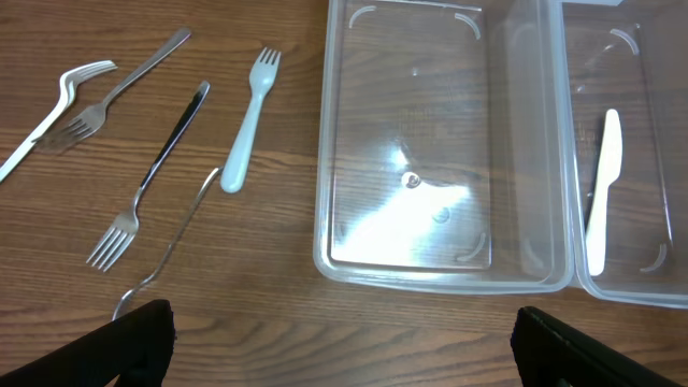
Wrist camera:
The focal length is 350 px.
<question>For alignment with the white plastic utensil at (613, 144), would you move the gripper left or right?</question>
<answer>right</answer>
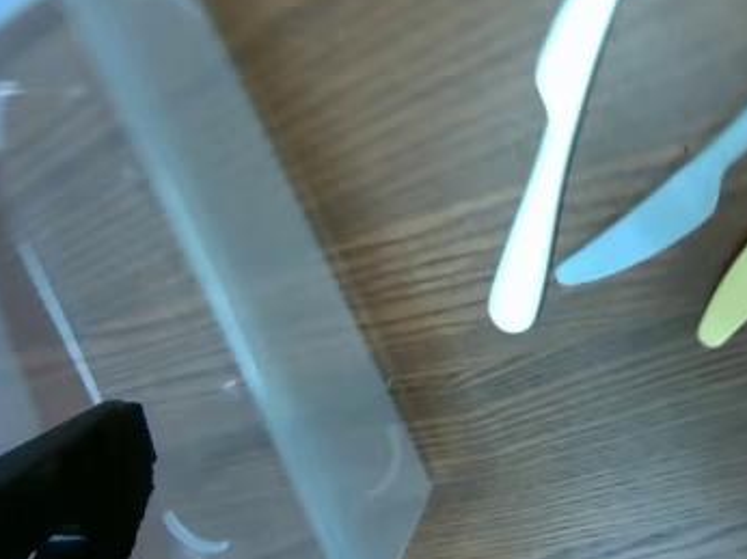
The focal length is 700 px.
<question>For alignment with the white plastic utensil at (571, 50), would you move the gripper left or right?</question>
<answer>right</answer>
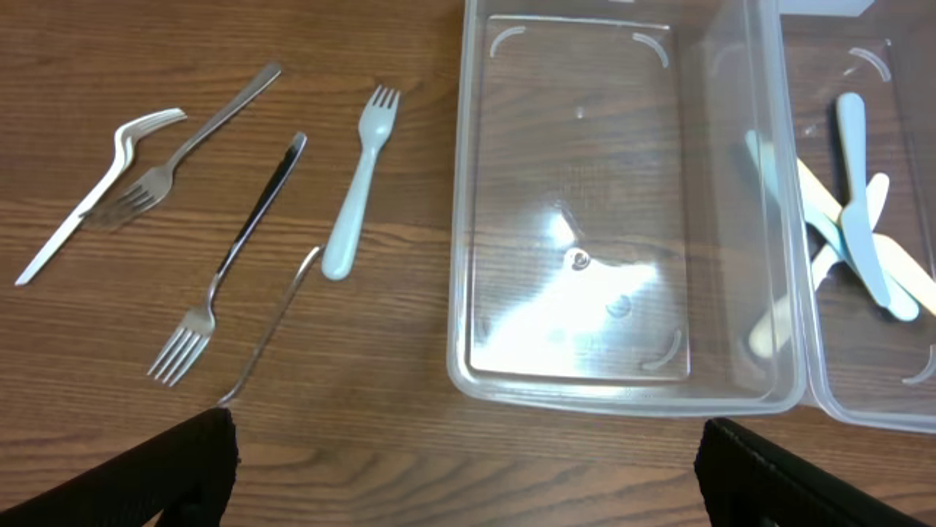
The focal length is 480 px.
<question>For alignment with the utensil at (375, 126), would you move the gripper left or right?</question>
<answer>left</answer>
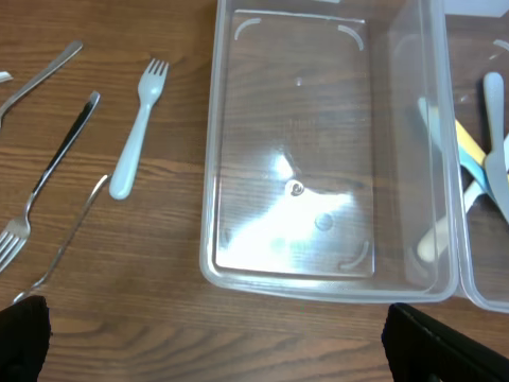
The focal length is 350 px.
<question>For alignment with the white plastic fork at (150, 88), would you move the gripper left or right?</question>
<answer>left</answer>
